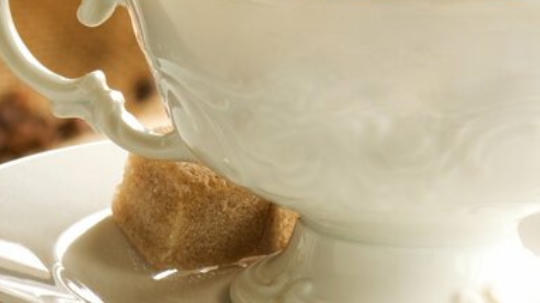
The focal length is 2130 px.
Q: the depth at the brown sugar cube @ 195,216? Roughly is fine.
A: about 13 inches
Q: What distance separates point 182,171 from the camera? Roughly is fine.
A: about 14 inches
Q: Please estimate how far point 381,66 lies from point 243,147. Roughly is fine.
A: about 1 inch
